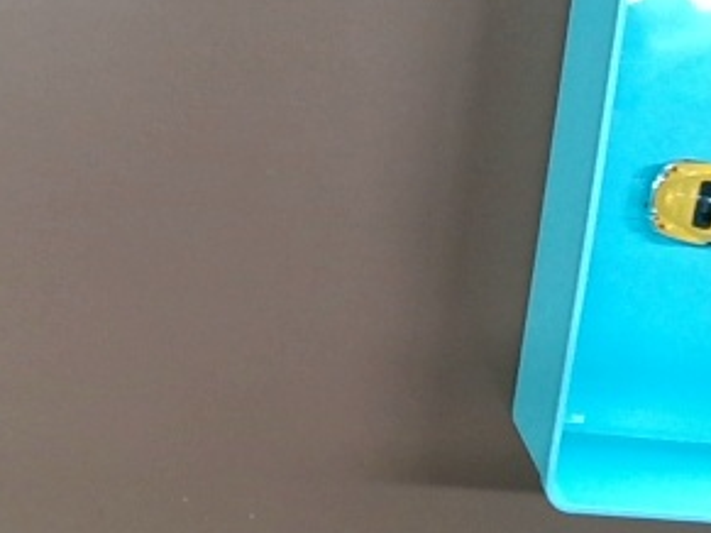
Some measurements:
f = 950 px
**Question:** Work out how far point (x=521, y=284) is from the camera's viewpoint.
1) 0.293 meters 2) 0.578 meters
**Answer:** 2)

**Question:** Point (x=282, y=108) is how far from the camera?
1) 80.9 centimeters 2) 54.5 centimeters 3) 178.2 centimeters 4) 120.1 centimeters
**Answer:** 2)

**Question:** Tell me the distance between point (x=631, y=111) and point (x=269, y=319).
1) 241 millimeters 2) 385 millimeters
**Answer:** 1)

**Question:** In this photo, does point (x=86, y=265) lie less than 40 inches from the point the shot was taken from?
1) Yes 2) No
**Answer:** 1)

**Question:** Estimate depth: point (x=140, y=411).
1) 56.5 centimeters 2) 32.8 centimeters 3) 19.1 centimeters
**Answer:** 1)

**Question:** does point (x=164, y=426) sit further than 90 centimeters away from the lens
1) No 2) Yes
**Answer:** 1)

